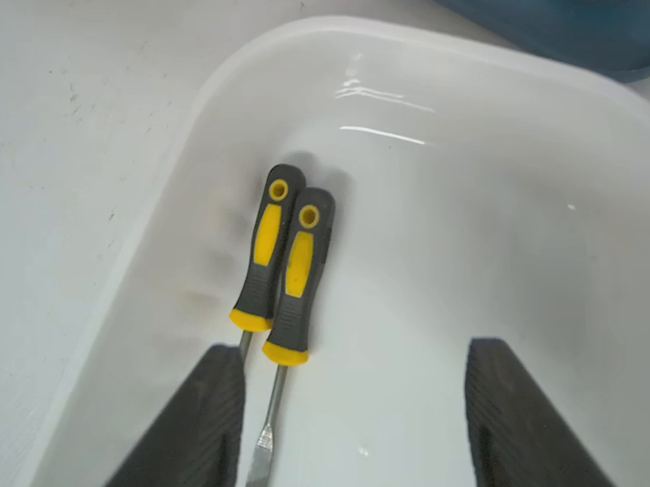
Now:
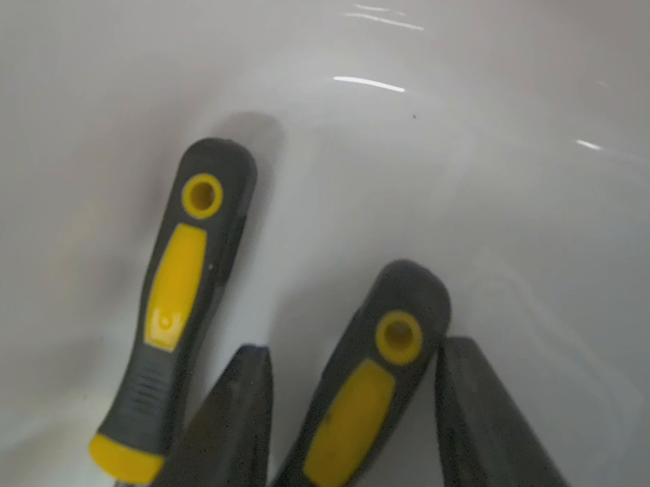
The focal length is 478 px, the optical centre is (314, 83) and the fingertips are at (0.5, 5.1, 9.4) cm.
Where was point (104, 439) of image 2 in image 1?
[237, 310]
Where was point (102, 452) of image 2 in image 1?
[236, 317]
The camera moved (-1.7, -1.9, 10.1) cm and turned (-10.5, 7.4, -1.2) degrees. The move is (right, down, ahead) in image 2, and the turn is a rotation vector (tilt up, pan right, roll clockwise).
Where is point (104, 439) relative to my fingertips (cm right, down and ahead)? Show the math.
Match in image 1: (237, 310)
Lens distortion: small
Without the rotation = (237, 310) rotated by (10.5, -7.4, 1.2) degrees = (175, 213)
Shift in y = 213 − 439 = -226 px
Pixels from centre = 213 − 83 = 130 px
Depth = (focal length × move down − pixels from centre × move ahead) / shift = (478 × (-1.9) − 130 × 10.1) / (-226) = (-908.2 − 1313) / (-226) = -2221.2 / (-226) = 9.8 cm
Right of the camera ≈ -4.4 cm
Down from the camera ≈ 6.8 cm
From the fingertips = (right, down, depth) − fingertips = (-4.4, 6.8, 9.8) − (0.5, 5.1, 9.4) = (-4.9, 1.7, 0.4) cm
Between the fingers? maybe
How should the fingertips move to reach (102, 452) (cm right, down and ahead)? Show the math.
Match in image 1: (236, 317)
Lens distortion: small
Without the rotation = (236, 317) rotated by (10.5, -7.4, 1.2) degrees = (175, 219)
Shift in y = 219 − 452 = -233 px
Pixels from centre = 219 − 83 = 136 px
Depth = (focal length × move down − pixels from centre × move ahead) / shift = (478 × (-1.9) − 136 × 10.1) / (-233) = (-908.2 − 1373.6) / (-233) = -2281.8 / (-233) = 9.8 cm
Right of the camera ≈ -4.4 cm
Down from the camera ≈ 7.1 cm
From the fingertips = (right, down, depth) − fingertips = (-4.4, 7.1, 9.8) − (0.5, 5.1, 9.4) = (-4.9, 2.0, 0.4) cm
Between the fingers? no
